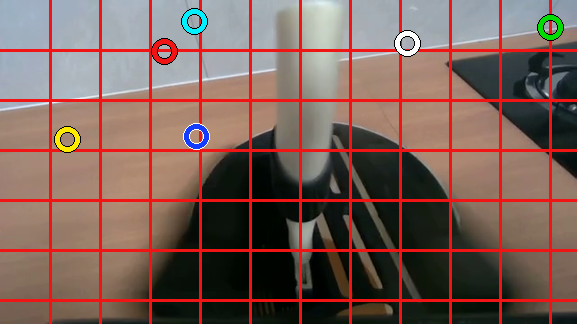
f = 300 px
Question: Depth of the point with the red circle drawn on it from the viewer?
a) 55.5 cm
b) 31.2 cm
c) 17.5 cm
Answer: a) 55.5 cm

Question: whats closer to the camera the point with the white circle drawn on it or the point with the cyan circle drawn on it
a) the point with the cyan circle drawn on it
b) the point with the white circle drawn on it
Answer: a) the point with the cyan circle drawn on it

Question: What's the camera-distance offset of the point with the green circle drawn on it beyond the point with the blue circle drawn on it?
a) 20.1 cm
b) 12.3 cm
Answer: a) 20.1 cm

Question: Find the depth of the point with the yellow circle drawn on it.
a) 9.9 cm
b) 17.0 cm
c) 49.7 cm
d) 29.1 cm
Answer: c) 49.7 cm

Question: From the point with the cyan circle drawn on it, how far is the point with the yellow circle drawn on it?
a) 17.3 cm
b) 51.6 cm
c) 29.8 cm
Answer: c) 29.8 cm

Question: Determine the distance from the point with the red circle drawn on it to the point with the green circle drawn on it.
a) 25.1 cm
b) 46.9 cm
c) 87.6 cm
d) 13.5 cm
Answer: c) 87.6 cm

